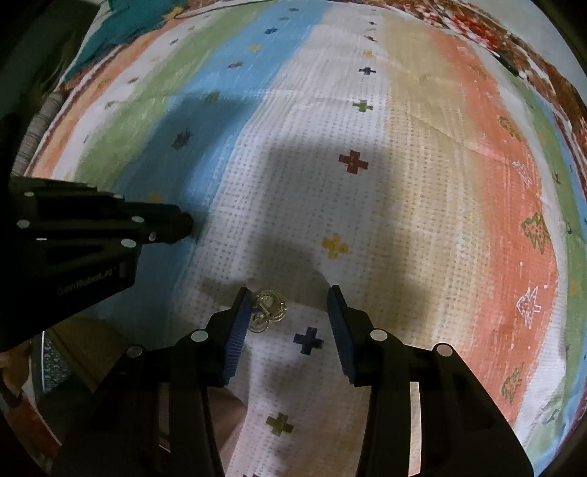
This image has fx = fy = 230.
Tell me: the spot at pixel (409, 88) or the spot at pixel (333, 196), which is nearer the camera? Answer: The spot at pixel (333, 196)
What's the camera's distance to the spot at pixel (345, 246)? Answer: 12.7 centimeters
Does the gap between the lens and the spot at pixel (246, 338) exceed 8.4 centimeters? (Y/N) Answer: Y
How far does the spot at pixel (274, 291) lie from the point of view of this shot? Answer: 12.4 centimeters
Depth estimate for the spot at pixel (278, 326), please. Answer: 11.8 centimeters
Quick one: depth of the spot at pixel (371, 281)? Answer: 12.1 centimeters
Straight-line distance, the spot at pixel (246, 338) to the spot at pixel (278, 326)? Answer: 2.0 centimeters
